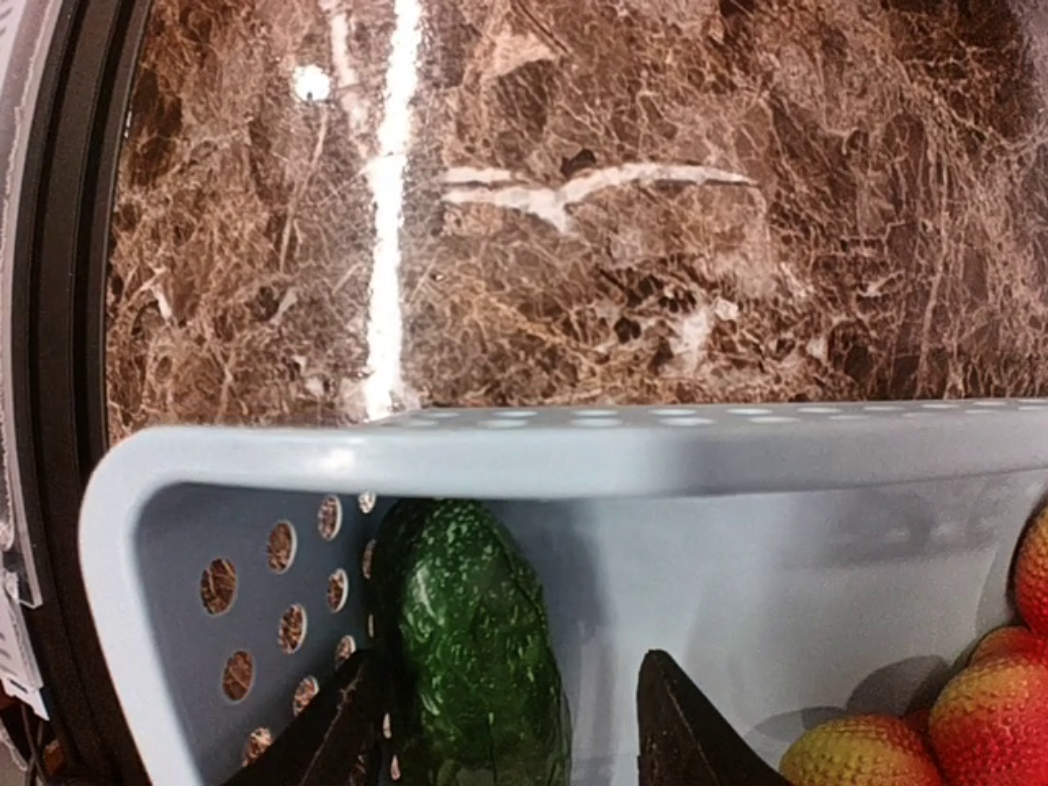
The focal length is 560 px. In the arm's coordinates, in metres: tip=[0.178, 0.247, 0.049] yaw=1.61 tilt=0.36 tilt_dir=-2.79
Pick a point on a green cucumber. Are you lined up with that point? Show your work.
Green cucumber: at (478, 716)
Going straight down, the gripper lands at: (511, 676)
Error right in the picture ≈ -0.005 m
Error up in the picture ≈ -0.007 m
Picture right, in the arm's axes = (cos(yaw), sin(yaw)) = (cos(1.61), sin(1.61)) = (-0.039, 0.999)
Picture up, in the arm's axes = (-sin(yaw), cos(yaw)) = (-0.999, -0.039)
Move = error right × picture right + error up × picture up = -0.005 × (-0.039, 0.999) + (-0.007) × (-0.999, -0.039) = (0.007, -0.005) m
New position = tip + move = (0.178, 0.247) + (0.007, -0.005) = (0.185, 0.242) m
Length of the move = √(0.007² + (-0.005)²) = 0.009 m
Lined up (within 0.02 m)? 0.009 < 0.02, so yes
